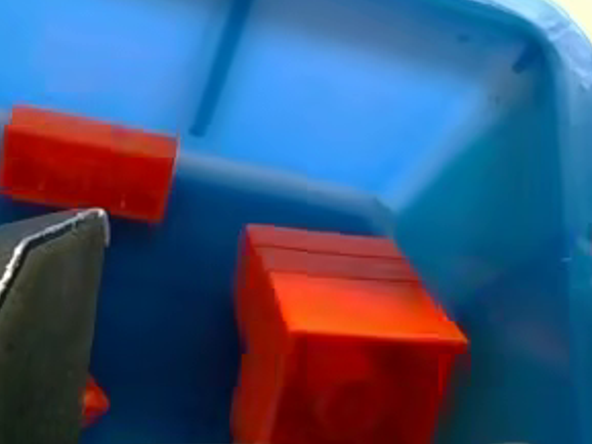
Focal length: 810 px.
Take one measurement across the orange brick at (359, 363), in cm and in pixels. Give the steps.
Physical size ≈ 4.0 cm
Endpoints: (238, 350), (454, 374)
Size in the image = √((454 - 238)² + (374 - 350)²) = 217 px
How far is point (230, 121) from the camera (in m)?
0.169
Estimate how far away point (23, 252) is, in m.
0.075
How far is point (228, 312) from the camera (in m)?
0.167
